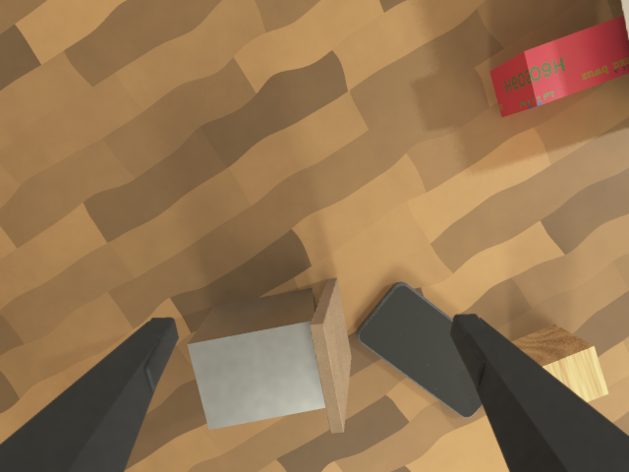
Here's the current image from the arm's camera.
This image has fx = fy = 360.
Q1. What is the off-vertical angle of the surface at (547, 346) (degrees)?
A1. 0

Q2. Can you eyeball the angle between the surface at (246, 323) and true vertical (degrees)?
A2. 0

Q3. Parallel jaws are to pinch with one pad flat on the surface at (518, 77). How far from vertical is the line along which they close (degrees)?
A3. 90

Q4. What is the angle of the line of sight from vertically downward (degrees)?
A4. 9

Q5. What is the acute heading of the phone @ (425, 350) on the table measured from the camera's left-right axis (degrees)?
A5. 38

